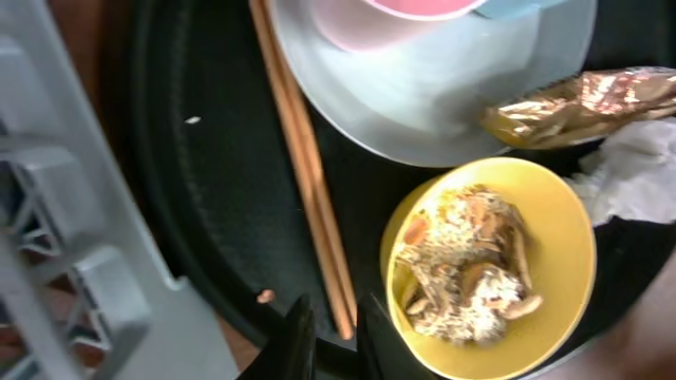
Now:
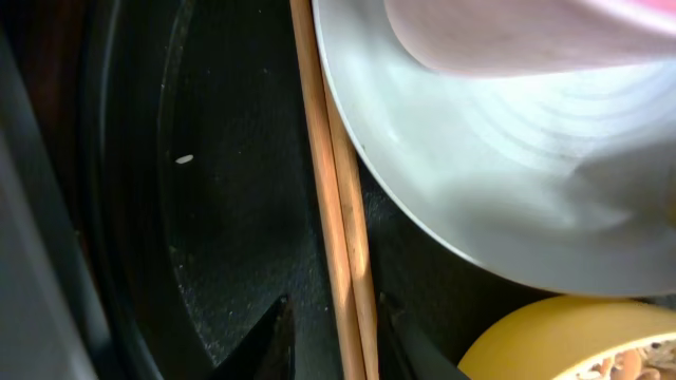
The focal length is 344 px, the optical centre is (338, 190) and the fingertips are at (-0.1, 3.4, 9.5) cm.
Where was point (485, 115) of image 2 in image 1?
[378, 75]
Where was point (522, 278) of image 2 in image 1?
[411, 162]
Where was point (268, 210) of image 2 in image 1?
[253, 149]
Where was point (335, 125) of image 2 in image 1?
[291, 87]
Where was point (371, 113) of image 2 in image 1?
[313, 78]
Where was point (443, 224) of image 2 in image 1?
[364, 138]
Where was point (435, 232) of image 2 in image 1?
[363, 143]
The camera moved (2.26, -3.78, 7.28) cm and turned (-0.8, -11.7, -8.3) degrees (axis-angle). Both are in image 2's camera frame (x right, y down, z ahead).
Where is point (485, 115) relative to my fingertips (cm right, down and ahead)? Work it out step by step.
In image 1: (378, 75)
Lens distortion: small
Without the rotation = (378, 75) rotated by (0.8, 11.7, 8.3) degrees = (470, 76)
Parallax in y = 76 - 115 = -39 px
Pixels from centre = 76 - 190 = -114 px
Depth = (focal length * move down - pixels from centre * move ahead) / parallax = (344 * (-3.78) - (-114) * 7.28) / (-39) = (-1300.32 - (-829.92)) / (-39) = -470.4 / (-39) = 12.1 cm
Right of the camera = (x - centre x) * depth / focal length = (485 - 338) * 12.1 / 344 = 5.2 cm
Down from the camera = (y - centre y) * depth / focal length = (115 - 190) * 12.1 / 344 = -2.6 cm
From the fingertips = (right, down, depth) - fingertips = (5.2, -2.6, 12.1) - (-0.1, 3.4, 9.5) = (5.3, -6.0, 2.6) cm
Is that point where the fingertips would close? no
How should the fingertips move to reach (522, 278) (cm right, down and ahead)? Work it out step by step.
In image 1: (411, 162)
Lens distortion: small
Without the rotation = (411, 162) rotated by (0.8, 11.7, 8.3) degrees = (493, 172)
Parallax in y = 172 - 278 = -106 px
Pixels from centre = 172 - 190 = -18 px
Depth = (focal length * move down - pixels from centre * move ahead) / parallax = (344 * (-3.78) - (-18) * 7.28) / (-106) = (-1300.32 - (-131.04)) / (-106) = -1169.28 / (-106) = 11.0 cm
Right of the camera = (x - centre x) * depth / focal length = (522 - 338) * 11.0 / 344 = 5.9 cm
Down from the camera = (y - centre y) * depth / focal length = (278 - 190) * 11.0 / 344 = 2.8 cm
From the fingertips = (right, down, depth) - fingertips = (5.9, 2.8, 11.0) - (-0.1, 3.4, 9.5) = (6.0, -0.6, 1.5) cm
Is that point where the fingertips would close? no
